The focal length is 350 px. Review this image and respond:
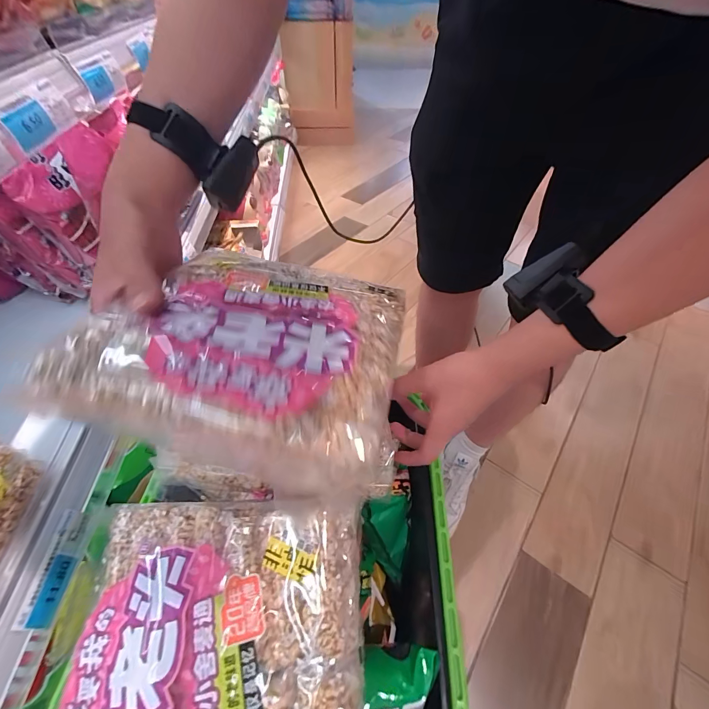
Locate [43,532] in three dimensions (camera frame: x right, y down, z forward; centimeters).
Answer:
(-29.5, 16.9, 32.7)

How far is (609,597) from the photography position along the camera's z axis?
71.7 cm

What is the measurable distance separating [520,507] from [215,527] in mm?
781

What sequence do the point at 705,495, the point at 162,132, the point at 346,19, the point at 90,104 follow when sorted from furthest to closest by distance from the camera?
the point at 346,19 > the point at 705,495 > the point at 90,104 > the point at 162,132

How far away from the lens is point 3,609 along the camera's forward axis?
288 mm

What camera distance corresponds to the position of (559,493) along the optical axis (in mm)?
855

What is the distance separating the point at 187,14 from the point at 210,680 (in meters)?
0.515

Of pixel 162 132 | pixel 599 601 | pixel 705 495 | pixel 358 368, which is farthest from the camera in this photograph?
pixel 705 495

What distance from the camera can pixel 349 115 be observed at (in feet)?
7.514

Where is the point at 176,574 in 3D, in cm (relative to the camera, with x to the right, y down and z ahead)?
(-14.2, 17.5, 27.4)

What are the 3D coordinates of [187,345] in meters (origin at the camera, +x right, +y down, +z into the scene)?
(-0.113, -0.006, 0.233)

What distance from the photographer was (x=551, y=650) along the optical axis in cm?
66.4

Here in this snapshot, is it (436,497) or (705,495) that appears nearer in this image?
(436,497)

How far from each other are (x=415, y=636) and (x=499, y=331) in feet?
3.448

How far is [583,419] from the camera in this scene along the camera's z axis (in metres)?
1.016

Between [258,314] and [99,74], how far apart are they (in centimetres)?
41.2

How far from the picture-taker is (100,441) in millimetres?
402

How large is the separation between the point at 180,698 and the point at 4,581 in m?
0.199

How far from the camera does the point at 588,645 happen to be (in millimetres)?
671

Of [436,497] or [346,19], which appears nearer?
[436,497]

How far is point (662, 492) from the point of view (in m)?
0.852

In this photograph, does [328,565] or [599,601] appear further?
[599,601]

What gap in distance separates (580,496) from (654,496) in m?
0.178
